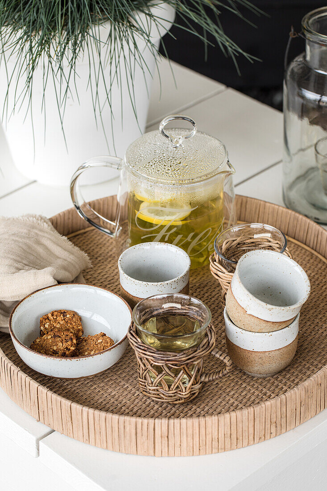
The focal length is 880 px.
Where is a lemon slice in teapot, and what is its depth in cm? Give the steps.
Location: (163, 213)
Endpoints: (137, 213), (189, 214)
Size in the image = √((189 - 137)² + (214 - 213)²) = 52 px
Actual size ≈ 6.2 cm
Distance from the camera = focal length · actual size / size in the image = 880 · 6.2 / 52 = 104.9 cm
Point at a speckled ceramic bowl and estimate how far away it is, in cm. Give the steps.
Location: (93, 322)
Endpoints: (10, 332), (130, 322)
Size in the image = √((130 - 10)² + (332 - 322)²) = 120 px
Actual size ≈ 13.7 cm
Distance from the camera = focal length · actual size / size in the image = 880 · 13.7 / 120 = 100.5 cm
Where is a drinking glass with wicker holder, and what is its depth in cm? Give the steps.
Location: (177, 363)
Endpoints: (165, 295), (182, 402)
Size in the image = √((182 - 165)² + (402 - 295)²) = 108 px
Actual size ≈ 11.2 cm
Distance from the camera = focal length · actual size / size in the image = 880 · 11.2 / 108 = 91.3 cm
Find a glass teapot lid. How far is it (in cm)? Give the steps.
Location: (175, 155)
Endpoints: (126, 156), (227, 152)
Size in the image = √((227 - 126)² + (156 - 152)²) = 101 px
Actual size ≈ 12.2 cm
Distance from the camera = focal length · actual size / size in the image = 880 · 12.2 / 101 = 106.3 cm
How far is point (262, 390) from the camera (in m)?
0.95
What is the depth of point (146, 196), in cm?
106.6
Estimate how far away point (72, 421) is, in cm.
91.8
